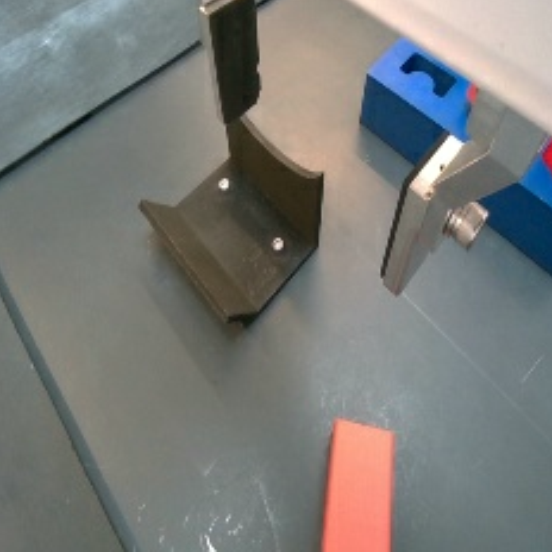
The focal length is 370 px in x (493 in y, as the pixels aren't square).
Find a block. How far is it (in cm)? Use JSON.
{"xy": [362, 458], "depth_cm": 24.4}
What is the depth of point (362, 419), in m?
0.279
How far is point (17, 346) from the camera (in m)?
0.291
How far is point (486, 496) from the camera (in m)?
0.257
